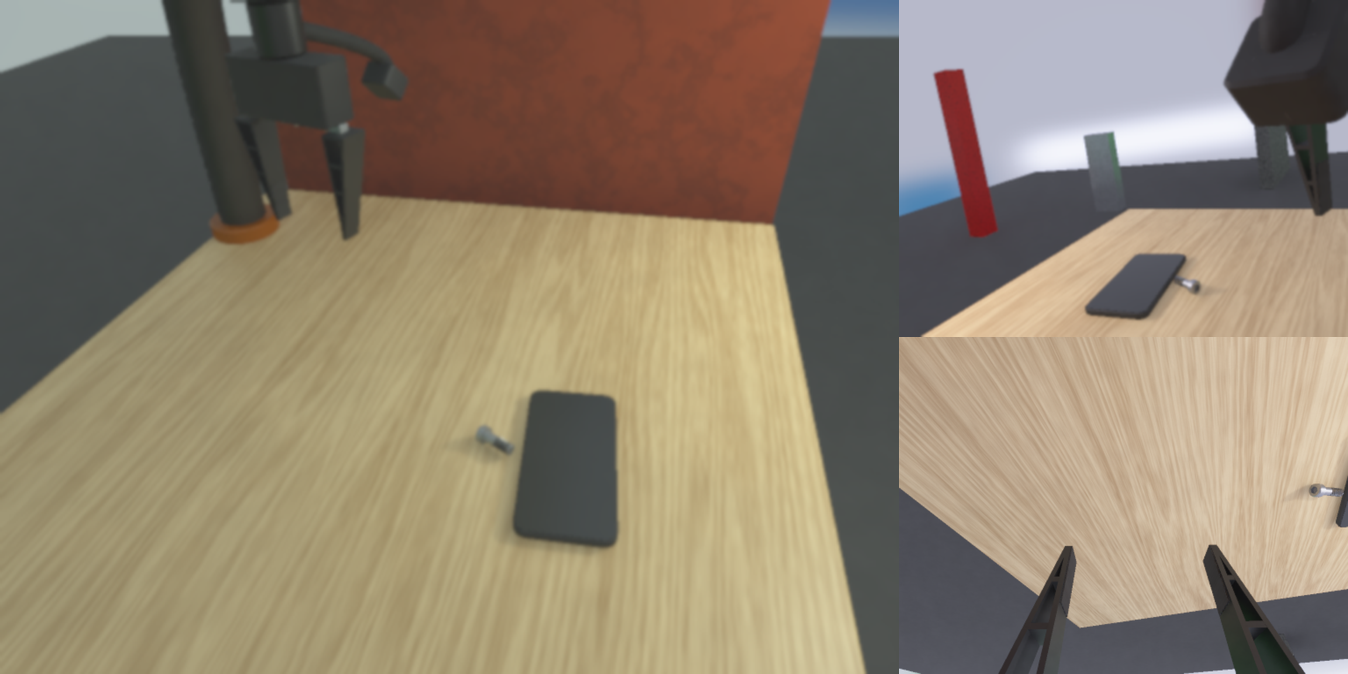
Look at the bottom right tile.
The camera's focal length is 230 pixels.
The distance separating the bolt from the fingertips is 24.1 cm.
